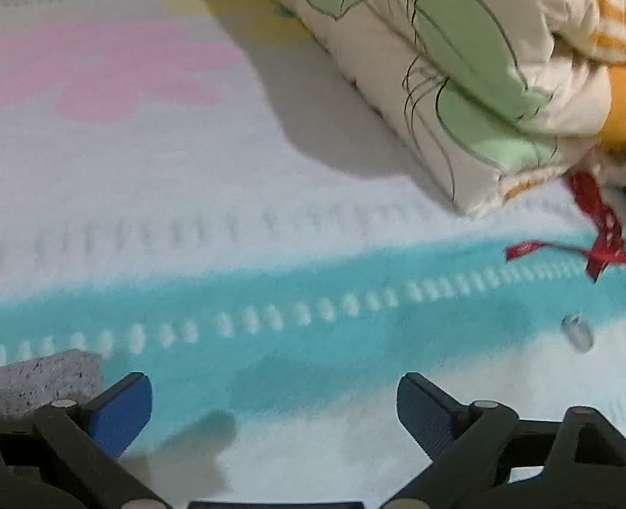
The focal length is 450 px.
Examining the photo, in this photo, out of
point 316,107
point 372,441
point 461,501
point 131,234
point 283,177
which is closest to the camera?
point 461,501

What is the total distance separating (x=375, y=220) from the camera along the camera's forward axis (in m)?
0.370

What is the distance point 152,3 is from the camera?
1.757ft

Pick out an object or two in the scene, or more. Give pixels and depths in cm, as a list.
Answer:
- folded quilt [482,65]: 30.6 cm
- red ribbon [602,250]: 42.8 cm

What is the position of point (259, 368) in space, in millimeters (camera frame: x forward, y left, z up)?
(267, 33, -70)

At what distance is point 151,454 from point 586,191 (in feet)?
1.679

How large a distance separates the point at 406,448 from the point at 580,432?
196 millimetres

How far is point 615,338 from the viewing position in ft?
1.204

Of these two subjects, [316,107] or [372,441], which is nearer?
[372,441]

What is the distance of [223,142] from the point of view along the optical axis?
0.382m

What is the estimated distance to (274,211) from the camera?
1.141 feet

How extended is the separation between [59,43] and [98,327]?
15.50 inches

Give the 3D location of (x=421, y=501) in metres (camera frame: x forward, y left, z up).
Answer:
(0.059, -0.017, -0.037)

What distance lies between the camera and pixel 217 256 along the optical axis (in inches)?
12.16

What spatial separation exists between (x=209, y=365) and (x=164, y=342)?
32mm

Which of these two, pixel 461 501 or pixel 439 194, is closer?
pixel 461 501

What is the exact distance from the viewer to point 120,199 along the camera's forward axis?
31.8cm

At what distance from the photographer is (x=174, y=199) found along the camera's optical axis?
0.330 meters
